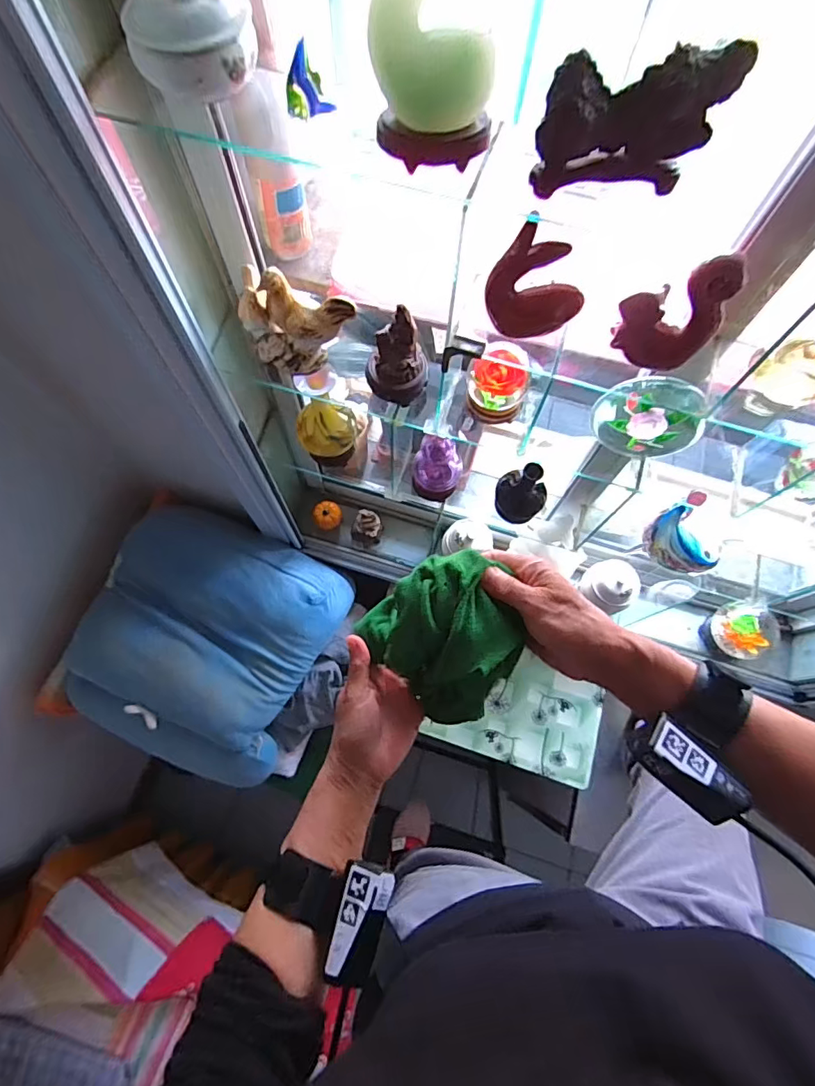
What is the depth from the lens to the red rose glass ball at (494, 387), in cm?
59.3
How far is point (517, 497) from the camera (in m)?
0.713
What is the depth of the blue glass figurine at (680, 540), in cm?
74.0
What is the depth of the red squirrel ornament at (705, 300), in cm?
43.1
